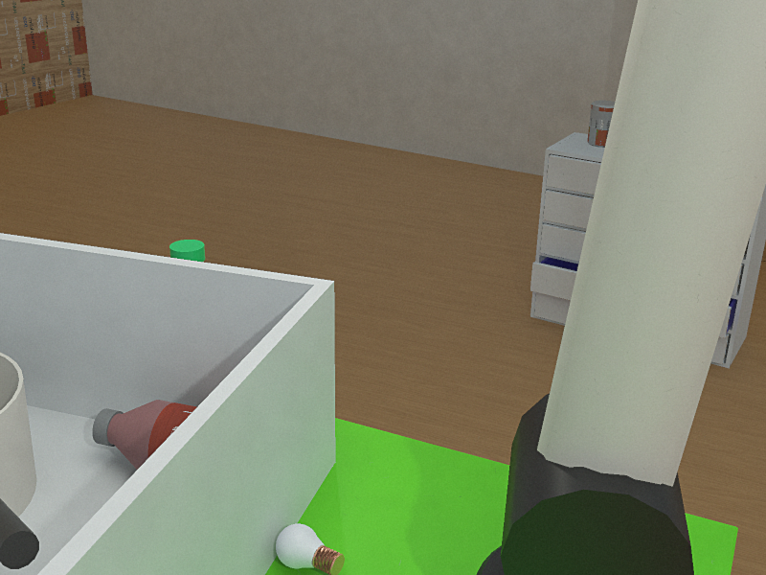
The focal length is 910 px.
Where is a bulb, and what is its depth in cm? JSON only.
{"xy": [306, 550], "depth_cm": 64.3}
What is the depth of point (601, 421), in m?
0.49
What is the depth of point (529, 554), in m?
0.51
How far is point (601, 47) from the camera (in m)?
3.49
